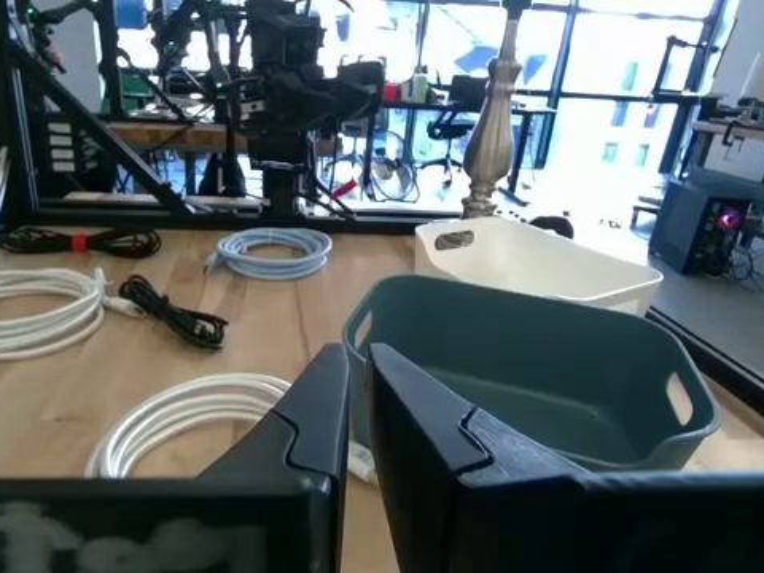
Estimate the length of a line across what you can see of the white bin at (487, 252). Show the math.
Physical size ~ 21.1 cm
Opposite edges: (418, 238), (659, 283)
Apparent size = sqrt((659 - 418)**2 + (283 - 238)**2) = 245 px
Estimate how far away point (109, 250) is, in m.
0.628
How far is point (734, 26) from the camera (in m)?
3.411
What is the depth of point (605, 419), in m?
0.372
